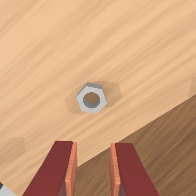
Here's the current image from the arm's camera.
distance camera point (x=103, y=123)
18.7 centimeters from the camera.
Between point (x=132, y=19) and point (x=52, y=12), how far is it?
6.9 centimeters
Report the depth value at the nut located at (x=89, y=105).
Around 17.2 centimeters.
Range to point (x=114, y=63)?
About 16.4 centimeters.
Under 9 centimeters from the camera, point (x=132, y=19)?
no
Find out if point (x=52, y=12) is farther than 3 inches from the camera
yes
